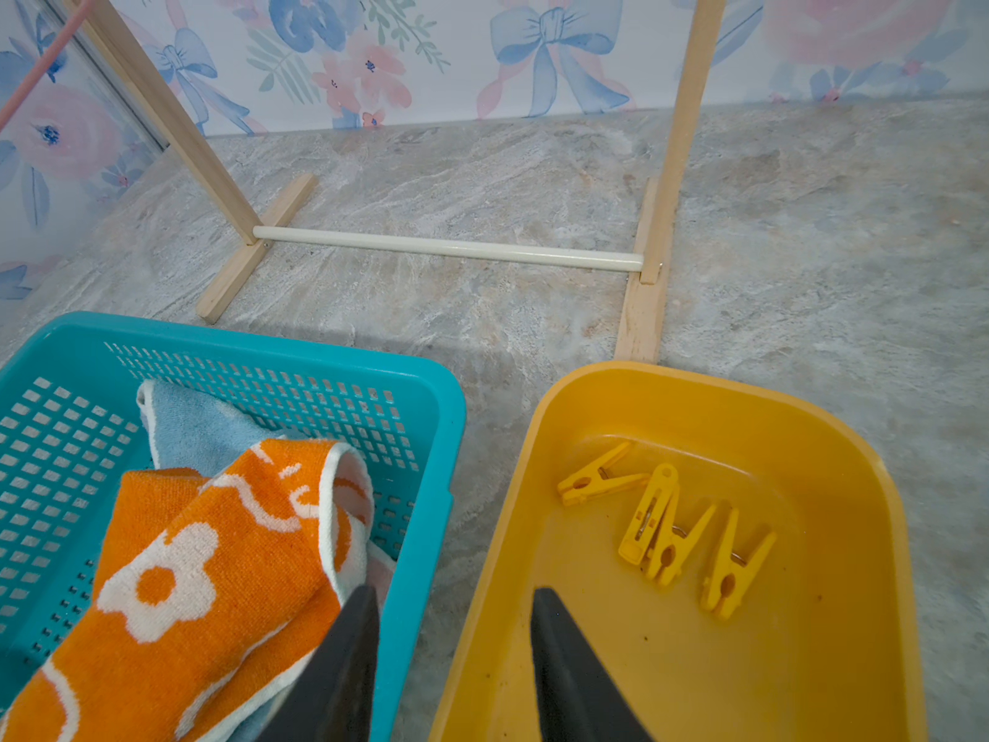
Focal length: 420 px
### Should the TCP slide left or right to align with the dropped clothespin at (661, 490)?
right

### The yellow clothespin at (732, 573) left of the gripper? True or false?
false

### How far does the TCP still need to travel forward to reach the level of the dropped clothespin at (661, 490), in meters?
0.126 m

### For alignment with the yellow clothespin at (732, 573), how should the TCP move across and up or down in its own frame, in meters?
right 0.144 m; down 0.104 m

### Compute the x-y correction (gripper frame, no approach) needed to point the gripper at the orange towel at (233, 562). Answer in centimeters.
left 11.5 cm; down 8.3 cm

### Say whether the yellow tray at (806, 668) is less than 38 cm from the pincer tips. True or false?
true

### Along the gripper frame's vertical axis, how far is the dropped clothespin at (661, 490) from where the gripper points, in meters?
down 0.078 m

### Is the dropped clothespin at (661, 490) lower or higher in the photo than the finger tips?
higher

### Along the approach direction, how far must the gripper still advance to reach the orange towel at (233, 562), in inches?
3.2 in

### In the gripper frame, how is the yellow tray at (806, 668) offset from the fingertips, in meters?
right 0.167 m; down 0.125 m; forward 0.061 m

